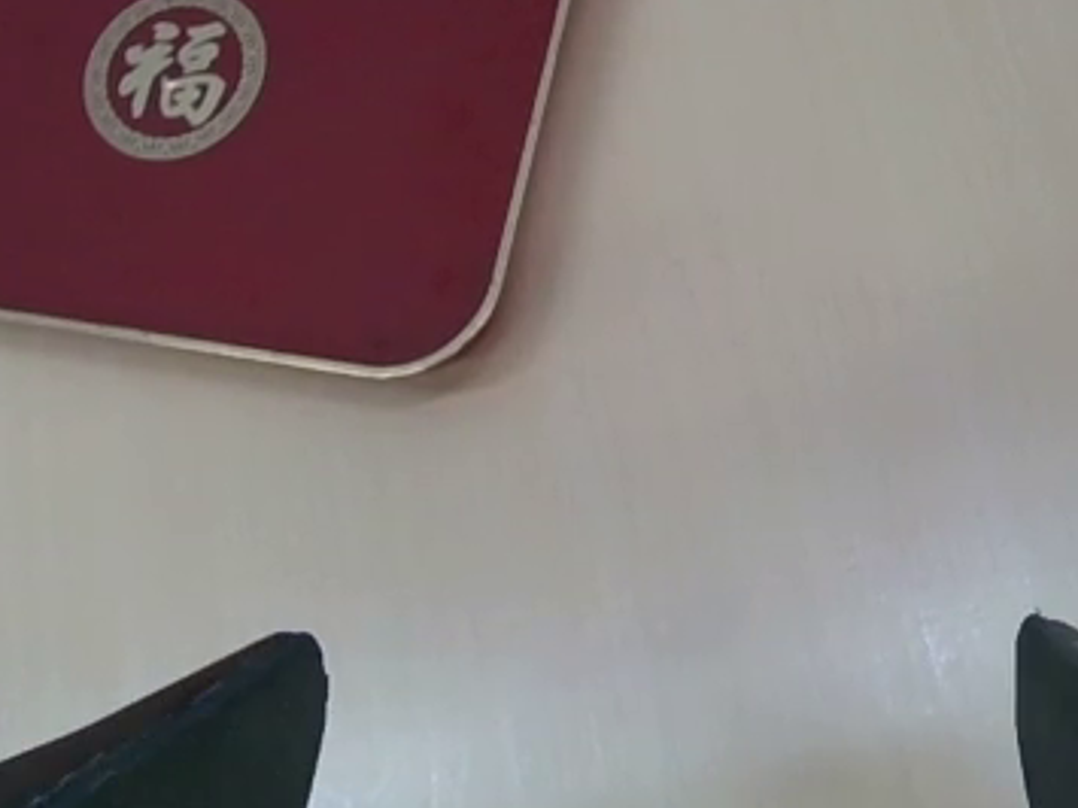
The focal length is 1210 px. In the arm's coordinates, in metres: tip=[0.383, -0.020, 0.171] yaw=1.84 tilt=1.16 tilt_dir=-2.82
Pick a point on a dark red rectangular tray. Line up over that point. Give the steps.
Dark red rectangular tray: at (126, 56)
Going straight down, the gripper lands at: (760, 750)
Gap right in the picture: about -0.179 m
Gap up in the picture: about 0.198 m
Picture right, in the arm's axes = (cos(yaw), sin(yaw)) = (cos(1.84), sin(1.84)) = (-0.266, 0.964)
Picture up, in the arm's axes = (-sin(yaw), cos(yaw)) = (-0.964, -0.266)
Move = gap right * picture right + gap up * picture up = -0.179 * (-0.266, 0.964) + 0.198 * (-0.964, -0.266) = (-0.143, -0.225) m
Target = tip + move = (0.383, -0.020) + (-0.143, -0.225) = (0.240, -0.245) m
Length of the move = sqrt((-0.143)^2 + (-0.225)^2) = 0.267 m
Lined up before moving (within 0.02 m)? 0.267 >= 0.02, so no
